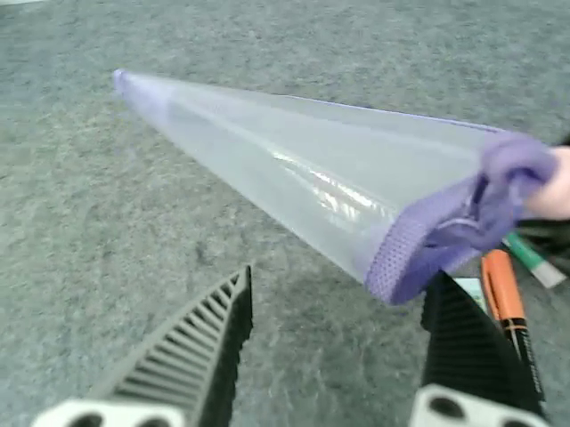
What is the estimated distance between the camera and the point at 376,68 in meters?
0.34

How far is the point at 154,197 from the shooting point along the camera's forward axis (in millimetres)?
276

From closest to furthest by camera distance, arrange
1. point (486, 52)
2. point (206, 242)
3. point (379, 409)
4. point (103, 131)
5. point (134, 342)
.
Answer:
point (379, 409) → point (134, 342) → point (206, 242) → point (103, 131) → point (486, 52)

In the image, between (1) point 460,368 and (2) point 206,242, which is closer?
(1) point 460,368

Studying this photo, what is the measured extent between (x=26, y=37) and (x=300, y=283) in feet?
1.16

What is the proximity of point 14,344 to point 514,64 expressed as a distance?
16.28 inches

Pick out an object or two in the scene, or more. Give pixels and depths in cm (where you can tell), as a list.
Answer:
- pouch (303, 168)
- green-tipped pen (534, 260): 23.1 cm

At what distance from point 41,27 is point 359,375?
1.362 feet

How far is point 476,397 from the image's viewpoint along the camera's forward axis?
74 millimetres

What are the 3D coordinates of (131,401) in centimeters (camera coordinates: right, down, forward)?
(-2.8, 3.4, 7.4)

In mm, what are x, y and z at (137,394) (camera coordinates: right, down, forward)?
(-27, 34, 76)

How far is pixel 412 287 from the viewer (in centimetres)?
11.3

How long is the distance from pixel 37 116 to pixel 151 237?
0.16 meters

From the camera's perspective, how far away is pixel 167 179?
0.28m

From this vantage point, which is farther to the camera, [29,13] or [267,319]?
[29,13]

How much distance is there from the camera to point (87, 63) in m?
0.35

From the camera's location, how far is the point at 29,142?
0.30 m

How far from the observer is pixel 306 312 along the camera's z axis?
0.23m
